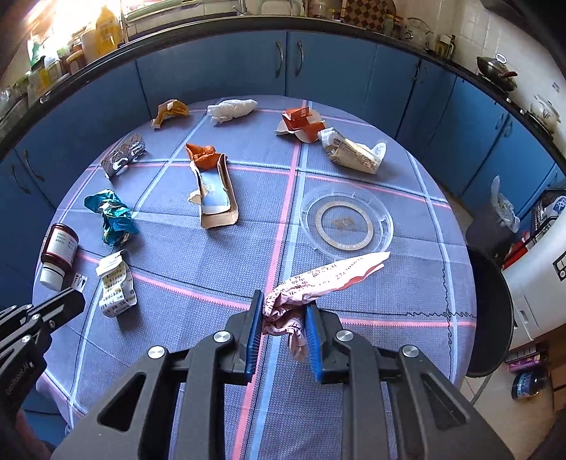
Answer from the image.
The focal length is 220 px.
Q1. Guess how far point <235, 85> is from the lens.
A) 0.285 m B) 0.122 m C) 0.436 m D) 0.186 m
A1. C

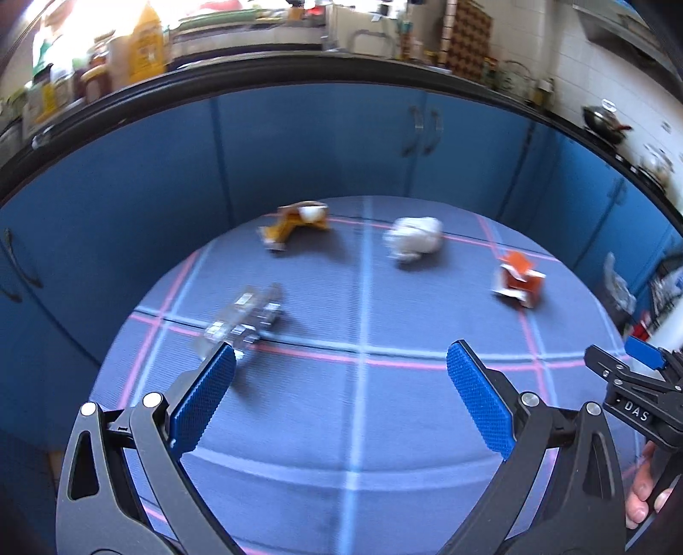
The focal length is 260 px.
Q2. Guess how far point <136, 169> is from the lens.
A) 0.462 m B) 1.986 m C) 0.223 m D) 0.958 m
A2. C

